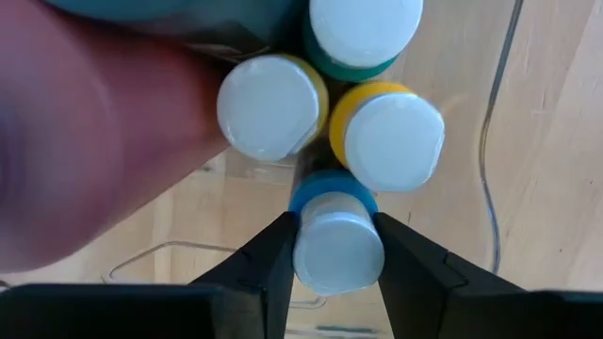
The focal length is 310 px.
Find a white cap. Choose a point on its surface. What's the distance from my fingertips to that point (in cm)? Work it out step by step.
Where the fingertips would meet: pixel (332, 225), depth ~ 11.0 cm
White cap: pixel (365, 28), depth ~ 7.1 cm
Ahead = object depth - fingertip depth = 7.1 - 11.0 = -3.9 cm
Right of the fingertips ~ 0.4 cm
Down from the fingertips ~ -5.3 cm
Distance = sqrt(ahead**2 + right**2 + down**2) = sqrt((-3.9)**2 + 0.4**2 + (-5.3)**2) = 6.6 cm
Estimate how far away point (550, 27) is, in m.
0.162
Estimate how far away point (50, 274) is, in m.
0.216
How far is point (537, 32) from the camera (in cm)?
16.3
